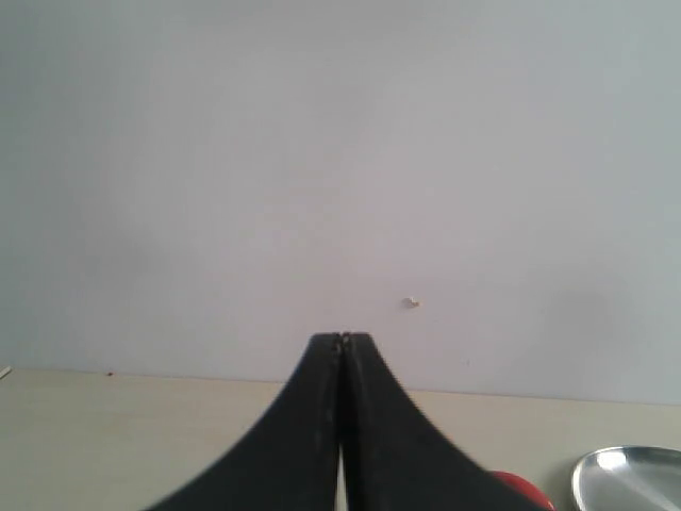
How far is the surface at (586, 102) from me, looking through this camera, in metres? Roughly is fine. Close to 0.64 m.
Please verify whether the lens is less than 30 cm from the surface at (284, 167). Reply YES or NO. NO
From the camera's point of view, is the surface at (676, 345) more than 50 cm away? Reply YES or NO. YES
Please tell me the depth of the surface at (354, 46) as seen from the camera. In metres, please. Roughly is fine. That's 0.62 m.
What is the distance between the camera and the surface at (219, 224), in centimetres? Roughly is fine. 68 cm from the camera.
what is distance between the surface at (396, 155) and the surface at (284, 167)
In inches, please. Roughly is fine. Just about 6 in.
